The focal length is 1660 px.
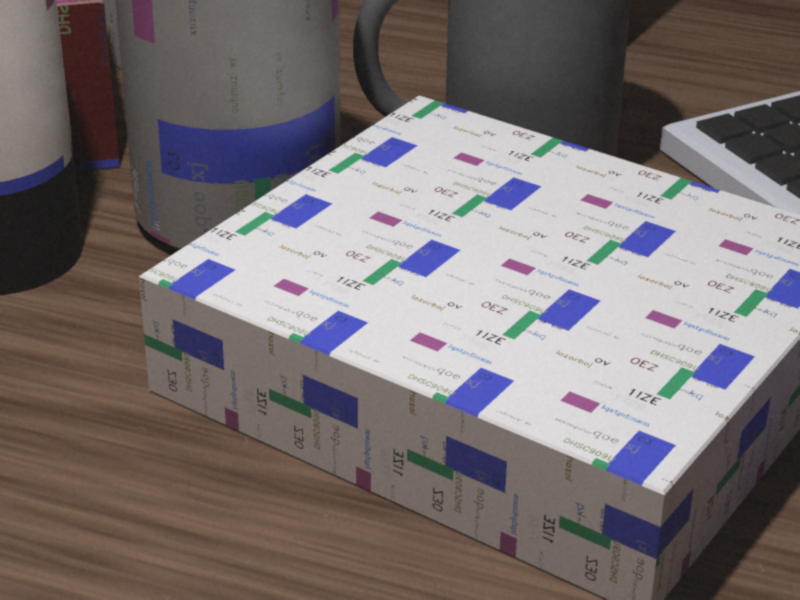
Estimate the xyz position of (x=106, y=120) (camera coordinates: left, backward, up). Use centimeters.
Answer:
(11.6, -65.4, 7.1)

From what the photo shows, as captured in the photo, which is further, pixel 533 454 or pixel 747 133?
pixel 747 133

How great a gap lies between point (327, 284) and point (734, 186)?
204 mm

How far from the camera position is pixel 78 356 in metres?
0.557

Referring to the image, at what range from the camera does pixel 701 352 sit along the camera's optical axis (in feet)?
1.588

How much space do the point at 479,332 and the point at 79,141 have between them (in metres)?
0.235

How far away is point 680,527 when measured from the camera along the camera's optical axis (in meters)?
0.452

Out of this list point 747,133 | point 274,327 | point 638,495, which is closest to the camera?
point 638,495

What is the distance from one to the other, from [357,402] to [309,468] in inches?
1.43

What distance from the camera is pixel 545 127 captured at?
0.624 m

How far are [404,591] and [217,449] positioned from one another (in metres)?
0.086

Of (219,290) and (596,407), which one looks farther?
(219,290)

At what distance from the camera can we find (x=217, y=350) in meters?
0.511

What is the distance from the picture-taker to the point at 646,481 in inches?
17.10

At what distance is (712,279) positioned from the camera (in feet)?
1.697

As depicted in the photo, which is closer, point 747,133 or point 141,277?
point 141,277

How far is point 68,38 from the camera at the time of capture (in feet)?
2.074

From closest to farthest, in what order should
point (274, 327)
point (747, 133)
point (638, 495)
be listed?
1. point (638, 495)
2. point (274, 327)
3. point (747, 133)

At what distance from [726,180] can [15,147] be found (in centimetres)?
27.1

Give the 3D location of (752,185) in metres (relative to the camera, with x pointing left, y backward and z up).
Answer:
(-0.135, -0.634, 0.044)

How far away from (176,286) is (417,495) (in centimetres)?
9.9

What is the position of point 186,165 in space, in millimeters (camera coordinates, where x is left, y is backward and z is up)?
(75, -584, 47)

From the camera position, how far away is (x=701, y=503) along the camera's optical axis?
1.515ft
